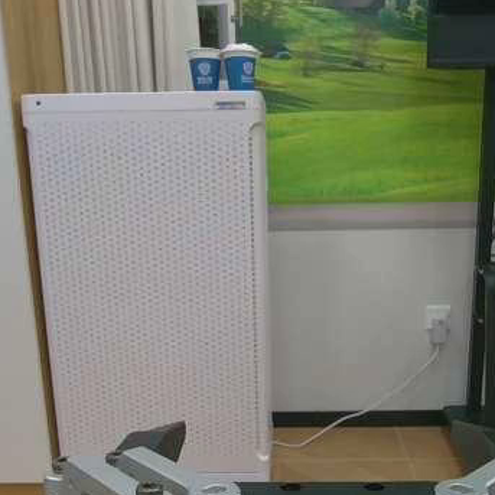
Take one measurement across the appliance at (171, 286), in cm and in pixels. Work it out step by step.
Physical size ≈ 55.5 cm
Endpoints: (42, 289), (265, 284)
Size in pixels = √((265 - 42)² + (289 - 284)²) = 223 px
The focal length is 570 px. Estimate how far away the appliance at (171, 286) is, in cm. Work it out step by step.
Distance from the camera = focal length · physical size / size in pixels = 570 · 55.5 / 223 = 141.9 cm
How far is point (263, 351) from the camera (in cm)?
139.4
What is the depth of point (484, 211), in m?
1.719
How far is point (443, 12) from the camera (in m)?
1.490
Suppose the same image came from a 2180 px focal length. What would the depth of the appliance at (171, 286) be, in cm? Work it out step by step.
Distance from the camera = focal length · physical size / size in pixels = 2180 · 55.5 / 223 = 542.6 cm
